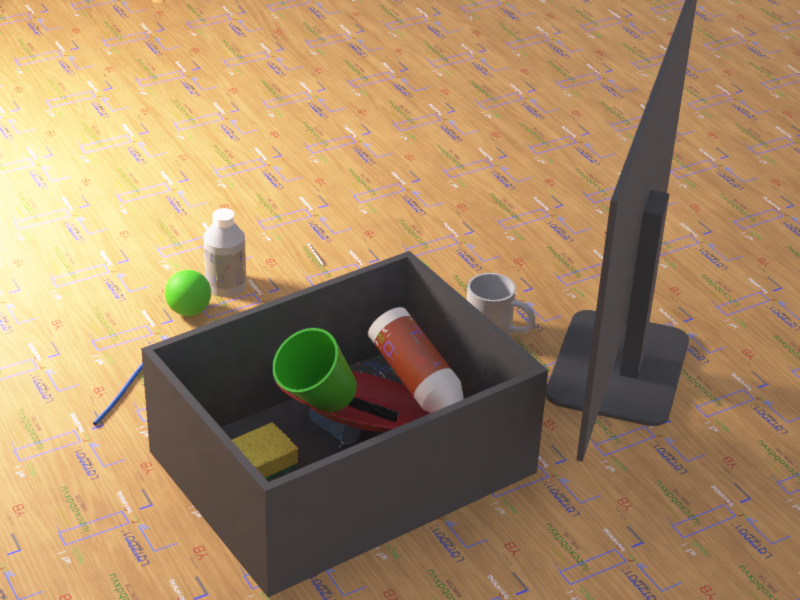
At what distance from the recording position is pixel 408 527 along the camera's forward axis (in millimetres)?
1947

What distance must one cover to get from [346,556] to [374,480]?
11.1 cm

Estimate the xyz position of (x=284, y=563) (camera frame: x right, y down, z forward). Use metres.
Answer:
(-0.134, 0.305, 1.844)

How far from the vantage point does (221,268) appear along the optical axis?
229.7 centimetres

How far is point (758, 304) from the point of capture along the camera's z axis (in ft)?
7.727

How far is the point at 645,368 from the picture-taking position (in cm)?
220.9

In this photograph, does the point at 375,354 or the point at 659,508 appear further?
the point at 375,354

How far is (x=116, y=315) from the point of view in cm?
228.4

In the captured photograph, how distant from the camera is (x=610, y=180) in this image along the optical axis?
8.595 ft

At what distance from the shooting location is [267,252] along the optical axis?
2423mm

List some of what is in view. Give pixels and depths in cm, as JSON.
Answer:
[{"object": "monitor", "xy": [631, 278], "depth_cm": 208.3}, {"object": "bottle", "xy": [415, 360], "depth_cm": 198.9}]

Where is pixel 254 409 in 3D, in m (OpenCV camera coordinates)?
(-0.193, 0.145, 2.112)

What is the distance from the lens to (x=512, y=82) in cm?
287.7

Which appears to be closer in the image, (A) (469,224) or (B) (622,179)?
(B) (622,179)

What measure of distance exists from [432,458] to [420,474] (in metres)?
0.024

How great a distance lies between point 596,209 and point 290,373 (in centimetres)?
79.8

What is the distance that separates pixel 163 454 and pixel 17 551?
0.218m

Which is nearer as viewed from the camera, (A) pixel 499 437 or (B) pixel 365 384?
(A) pixel 499 437
